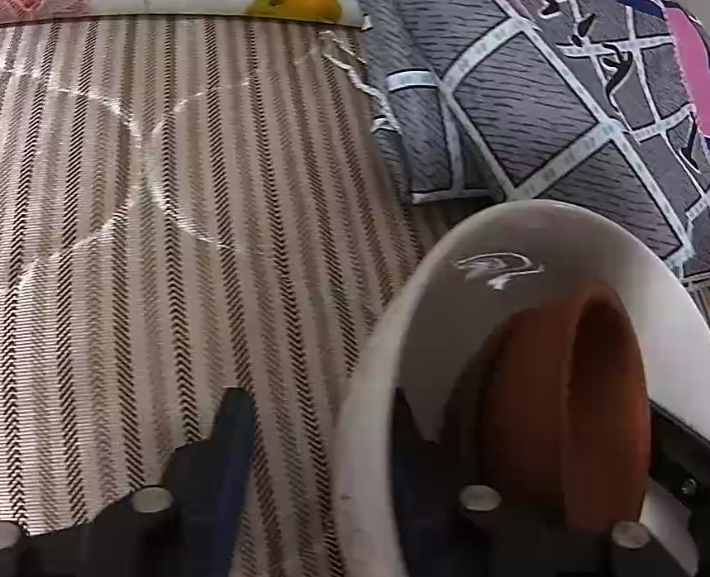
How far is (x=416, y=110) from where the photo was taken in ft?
0.538

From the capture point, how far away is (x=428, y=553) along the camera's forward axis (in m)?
0.069

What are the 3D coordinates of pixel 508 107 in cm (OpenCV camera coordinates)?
(4.7, -5.4, 14.2)

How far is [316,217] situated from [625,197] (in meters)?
0.096

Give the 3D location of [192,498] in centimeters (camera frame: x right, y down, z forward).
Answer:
(-2.7, 3.6, 7.8)

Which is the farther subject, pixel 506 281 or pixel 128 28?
pixel 128 28

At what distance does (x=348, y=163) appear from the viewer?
0.177 metres

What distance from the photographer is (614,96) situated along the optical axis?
0.640ft

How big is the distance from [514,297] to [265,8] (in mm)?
146

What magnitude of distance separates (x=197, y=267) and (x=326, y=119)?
7.8 cm

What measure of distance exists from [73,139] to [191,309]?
2.82 inches

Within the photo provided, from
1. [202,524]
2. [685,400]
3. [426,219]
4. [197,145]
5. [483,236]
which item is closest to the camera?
[202,524]

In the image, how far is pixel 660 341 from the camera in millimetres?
132

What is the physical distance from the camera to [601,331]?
115 millimetres

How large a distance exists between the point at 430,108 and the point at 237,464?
128mm

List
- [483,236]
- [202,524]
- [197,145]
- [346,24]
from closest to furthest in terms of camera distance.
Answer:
[202,524], [483,236], [197,145], [346,24]

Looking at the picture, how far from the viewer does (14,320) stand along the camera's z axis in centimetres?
11.6

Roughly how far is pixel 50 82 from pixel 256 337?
119mm

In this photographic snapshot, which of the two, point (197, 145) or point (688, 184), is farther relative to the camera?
point (688, 184)

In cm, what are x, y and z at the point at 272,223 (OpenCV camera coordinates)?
(-2.6, -2.0, 15.5)

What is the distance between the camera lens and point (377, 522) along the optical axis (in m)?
0.071

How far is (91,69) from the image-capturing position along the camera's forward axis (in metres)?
0.154

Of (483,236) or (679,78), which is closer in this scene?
(483,236)
